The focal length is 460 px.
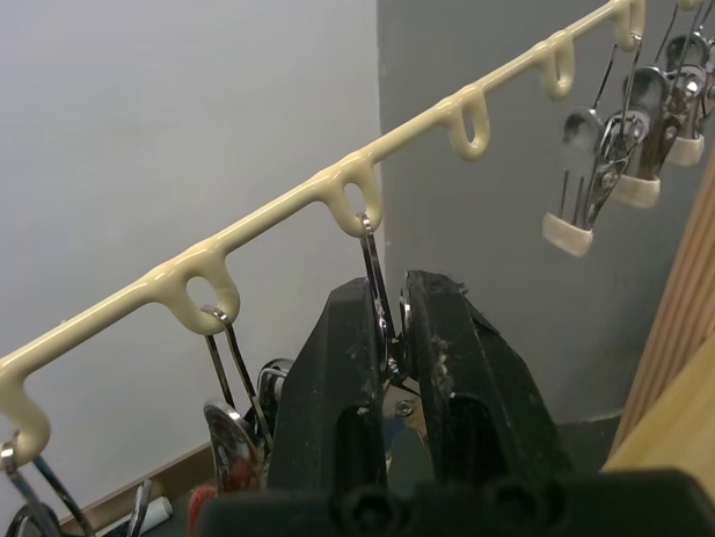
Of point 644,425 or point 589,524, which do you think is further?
point 644,425

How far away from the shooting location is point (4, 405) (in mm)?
88

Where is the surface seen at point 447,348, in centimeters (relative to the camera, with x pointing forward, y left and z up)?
(7.3, -1.5, -1.3)

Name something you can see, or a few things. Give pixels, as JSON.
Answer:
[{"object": "metal clip", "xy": [378, 292]}]

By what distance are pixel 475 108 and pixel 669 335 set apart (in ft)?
1.360

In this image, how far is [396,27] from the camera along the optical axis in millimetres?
785

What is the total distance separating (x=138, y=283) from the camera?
9.1 centimetres

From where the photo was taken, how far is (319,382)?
0.227 ft

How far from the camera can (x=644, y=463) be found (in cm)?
31.3

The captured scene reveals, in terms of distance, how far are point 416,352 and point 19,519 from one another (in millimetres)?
149

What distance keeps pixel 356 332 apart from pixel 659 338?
46.6cm

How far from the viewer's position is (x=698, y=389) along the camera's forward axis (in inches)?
14.21

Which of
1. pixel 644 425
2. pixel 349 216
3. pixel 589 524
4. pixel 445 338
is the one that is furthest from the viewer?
pixel 644 425

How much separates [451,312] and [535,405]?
2.2cm

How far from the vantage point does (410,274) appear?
101 mm

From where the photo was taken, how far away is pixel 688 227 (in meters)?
0.392

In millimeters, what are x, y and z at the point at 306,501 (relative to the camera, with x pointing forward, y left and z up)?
(51, 6, -26)

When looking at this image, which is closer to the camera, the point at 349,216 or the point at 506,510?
the point at 506,510
